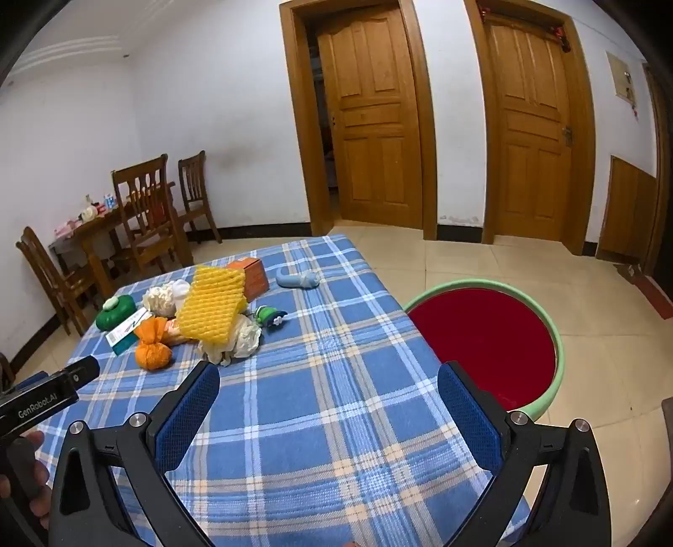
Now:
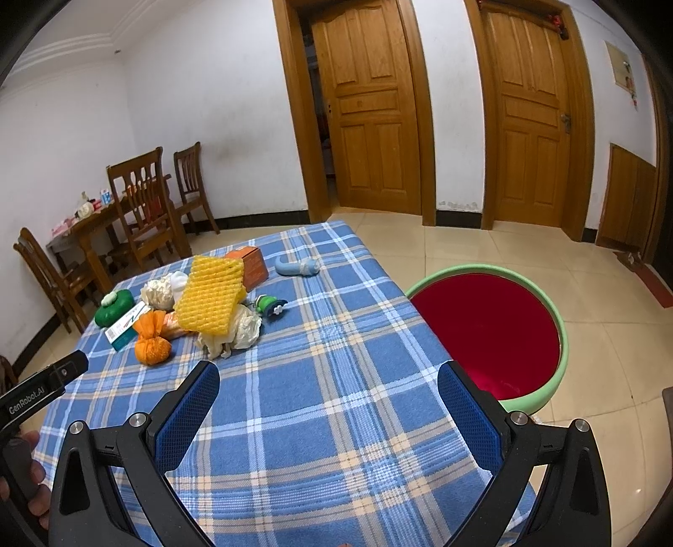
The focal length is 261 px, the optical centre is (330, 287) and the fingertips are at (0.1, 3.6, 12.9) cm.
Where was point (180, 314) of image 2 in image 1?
[182, 321]
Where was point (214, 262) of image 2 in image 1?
[216, 272]
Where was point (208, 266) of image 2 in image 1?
[210, 276]
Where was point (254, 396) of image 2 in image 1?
[252, 404]
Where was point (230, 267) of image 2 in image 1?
[232, 277]
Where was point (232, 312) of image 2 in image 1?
[232, 321]
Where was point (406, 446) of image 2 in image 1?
[400, 455]
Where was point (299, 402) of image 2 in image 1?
[296, 411]
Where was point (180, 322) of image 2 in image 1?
[181, 330]
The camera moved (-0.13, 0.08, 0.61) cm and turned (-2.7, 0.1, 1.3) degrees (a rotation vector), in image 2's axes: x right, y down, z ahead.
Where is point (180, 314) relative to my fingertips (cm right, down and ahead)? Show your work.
Match in image 1: (182, 321)
Lens distortion: too large to triangulate
Estimated depth ≈ 22.2 cm
Right of the camera ≈ -14.6 cm
Down from the camera ≈ 2.6 cm
Offset = (right, down, depth) - fingertips = (-14.6, 2.6, 22.2) - (0.1, 3.6, 12.9) = (-14.7, -1.0, 9.3) cm
Would closing now pinch that exact spot? no
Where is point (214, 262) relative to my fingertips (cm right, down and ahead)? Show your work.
Match in image 1: (216, 272)
Lens distortion: small
Corrected for the turn = (216, 272) rotated by (2.7, -0.1, -1.3) degrees = (215, 262)
Disparity in x = 215 - 214 = 1 px, too small to triangulate
Estimated depth ≈ 25.2 cm
Right of the camera ≈ -12.2 cm
Down from the camera ≈ -2.6 cm
Offset = (right, down, depth) - fingertips = (-12.2, -2.6, 25.2) - (0.1, 3.6, 12.9) = (-12.3, -6.2, 12.3) cm
Would closing now pinch that exact spot? no
